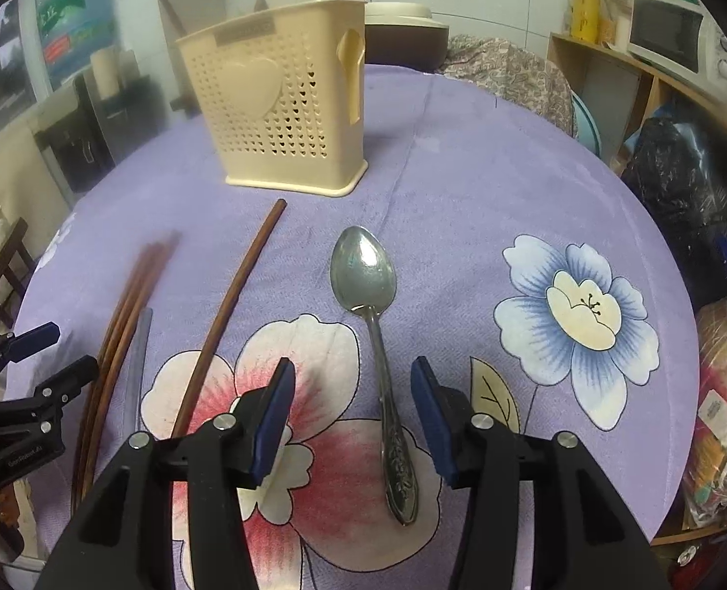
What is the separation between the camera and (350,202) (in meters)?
0.225

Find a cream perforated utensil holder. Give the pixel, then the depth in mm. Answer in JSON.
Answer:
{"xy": [279, 99], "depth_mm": 171}

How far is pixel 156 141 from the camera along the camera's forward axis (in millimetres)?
372

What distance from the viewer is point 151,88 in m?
0.618

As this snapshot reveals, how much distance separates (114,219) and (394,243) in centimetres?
30.6

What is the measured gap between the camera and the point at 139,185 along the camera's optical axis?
280 millimetres

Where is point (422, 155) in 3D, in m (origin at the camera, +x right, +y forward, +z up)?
(0.058, 0.267, 0.135)

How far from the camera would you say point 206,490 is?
1.95 inches

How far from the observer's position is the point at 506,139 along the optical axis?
29.3 cm

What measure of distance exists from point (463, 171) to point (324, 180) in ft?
0.414

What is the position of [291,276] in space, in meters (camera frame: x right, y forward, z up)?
(-0.045, 0.184, 0.012)

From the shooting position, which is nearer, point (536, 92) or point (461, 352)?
point (461, 352)

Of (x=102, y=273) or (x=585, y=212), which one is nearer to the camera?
(x=102, y=273)

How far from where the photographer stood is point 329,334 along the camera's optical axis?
0.159m

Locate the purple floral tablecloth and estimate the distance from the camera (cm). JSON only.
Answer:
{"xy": [450, 177], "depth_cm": 24.2}

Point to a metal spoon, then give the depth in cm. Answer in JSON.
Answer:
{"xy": [375, 343], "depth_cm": 15.5}

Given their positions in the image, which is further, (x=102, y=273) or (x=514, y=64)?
(x=514, y=64)

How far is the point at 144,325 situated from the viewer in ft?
0.538

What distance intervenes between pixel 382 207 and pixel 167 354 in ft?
0.594

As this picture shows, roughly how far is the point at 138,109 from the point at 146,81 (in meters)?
0.100
